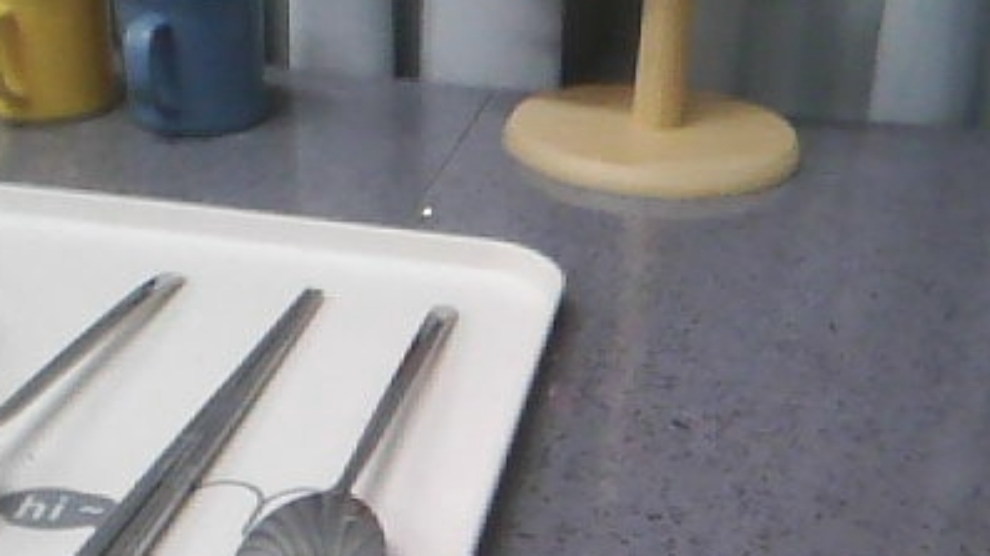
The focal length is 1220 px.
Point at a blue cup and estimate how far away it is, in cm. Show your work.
Pixel: (188, 16)
Endpoints: (119, 49), (262, 45)
Size in the image = √((262 - 119)² + (49 - 45)²) = 143 px
Physical size ≈ 7.0 cm
Depth = focal length × physical size / size in the image = 1220 × 7.0 / 143 = 59.7 cm
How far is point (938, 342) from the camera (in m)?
0.45
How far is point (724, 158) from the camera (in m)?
0.59
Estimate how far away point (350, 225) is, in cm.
47.7
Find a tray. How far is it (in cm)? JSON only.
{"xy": [16, 265], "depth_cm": 45.2}
